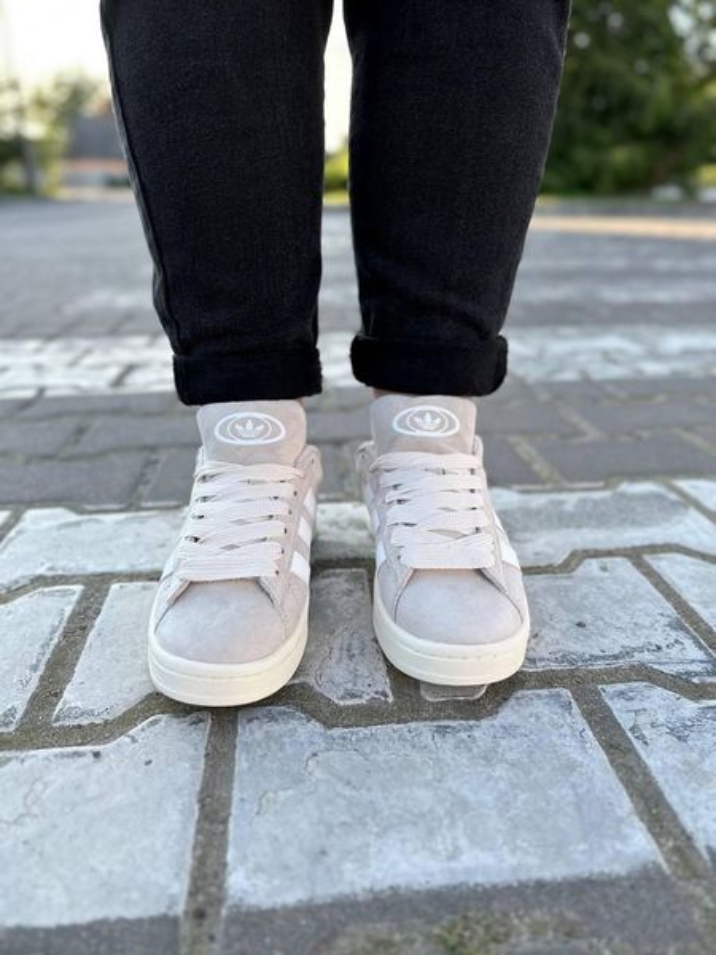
Query: How far away does the beige suede sneaker seen at (x=239, y=561) sit from the point where this was shot? Give it in inches.
Result: 34.6 in
Query: What's the biggest dimension of the gray paving stone seen at (x=414, y=818)? Give it in inches.
Result: 9.5 in
Query: Tell me if the pair of sneakers seen at (x=271, y=541) would slide into a 20 in opening without touching the sides. Reply YES or NO.
Result: YES
Query: Not the length, the width: how wide is the beige suede sneaker seen at (x=239, y=561)? Give it in inches.
Result: 3.8 in
Query: What depth would a depth sensor at the camera report for the gray paving stone seen at (x=414, y=818)? Give it in inches.
Result: 29.7 in
Query: What's your best estimate of how long the rolled jean cuff seen at (x=430, y=366) is? Give it in inches.
Result: 4.7 in
Query: how far the pair of sneakers seen at (x=271, y=541) from the off-white rubber sole seen at (x=226, y=675)
Give it in inches.
Result: 4.5 in
